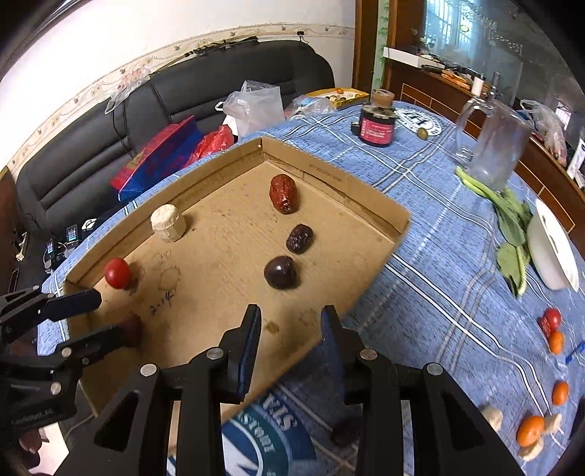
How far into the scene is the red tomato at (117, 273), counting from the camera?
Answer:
165 mm
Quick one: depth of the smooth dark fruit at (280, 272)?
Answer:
166 mm
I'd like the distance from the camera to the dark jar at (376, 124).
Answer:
271 mm
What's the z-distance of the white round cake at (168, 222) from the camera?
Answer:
190 mm
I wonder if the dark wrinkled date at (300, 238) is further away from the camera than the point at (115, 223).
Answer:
No
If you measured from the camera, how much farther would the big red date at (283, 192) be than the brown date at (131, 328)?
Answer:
69 mm
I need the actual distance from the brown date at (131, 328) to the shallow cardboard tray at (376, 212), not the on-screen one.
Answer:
237 mm
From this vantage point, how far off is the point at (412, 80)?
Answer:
675 mm
